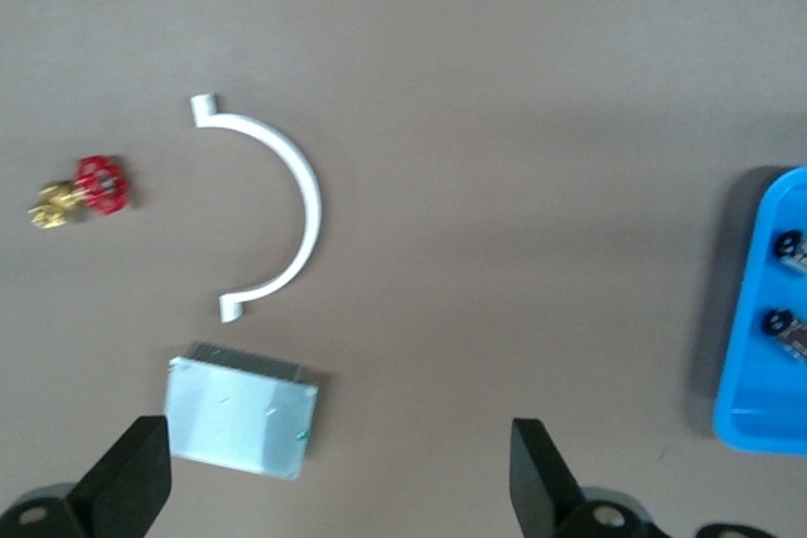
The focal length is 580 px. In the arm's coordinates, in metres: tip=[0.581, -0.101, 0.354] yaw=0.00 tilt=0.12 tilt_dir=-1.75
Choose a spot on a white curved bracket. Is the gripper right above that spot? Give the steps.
White curved bracket: pixel (207, 114)
Spot straight below the gripper: (373, 216)
Offset right in the picture ≈ -0.133 m
Offset up in the picture ≈ 0.093 m
Picture right, in the arm's axes = (cos(yaw), sin(yaw)) = (cos(0.00), sin(0.00)) = (1.000, 0.000)
Picture up, in the arm's axes = (-sin(yaw), cos(yaw)) = (0.000, 1.000)
Move = offset right · picture right + offset up · picture up = -0.133 · (1.000, 0.000) + 0.093 · (0.000, 1.000) = (-0.133, 0.093) m
Goal = tip + move = (0.581, -0.101) + (-0.133, 0.093) = (0.448, -0.008) m
Distance to move = √((-0.133)² + 0.093²) = 0.162 m
Lined up (within 0.02 m)? 0.162 ≥ 0.02, so no
